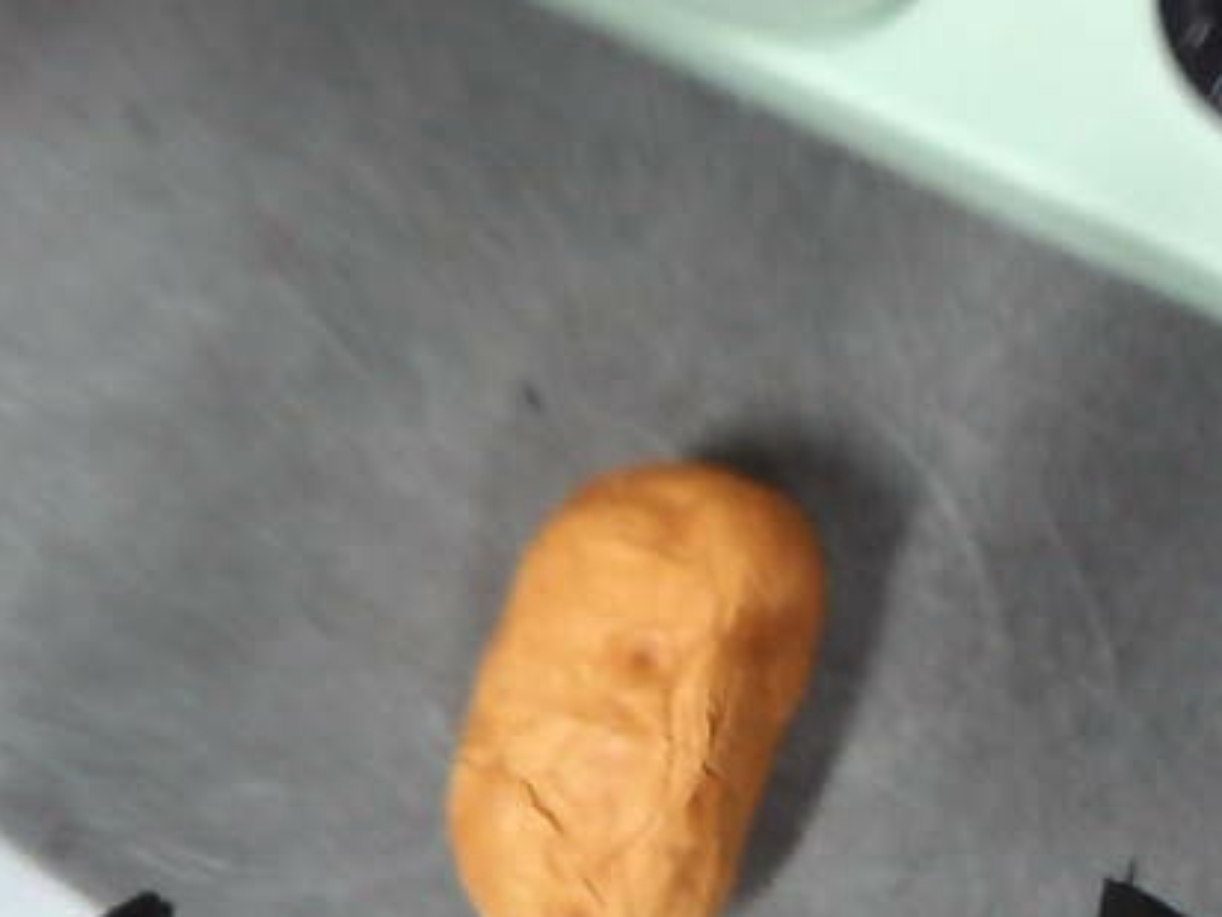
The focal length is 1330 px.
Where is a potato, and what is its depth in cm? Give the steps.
Position in the image: (648, 663)
Edge pixels: (480, 666), (770, 771)
Size in pixels = √((770 - 480)² + (771 - 666)²) = 308 px
Real size ≈ 5.3 cm
Depth = focal length · real size / size in pixels = 1330 · 5.3 / 308 = 22.9 cm
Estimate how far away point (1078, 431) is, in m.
0.237
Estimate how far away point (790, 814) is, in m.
0.252
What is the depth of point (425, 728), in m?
0.273
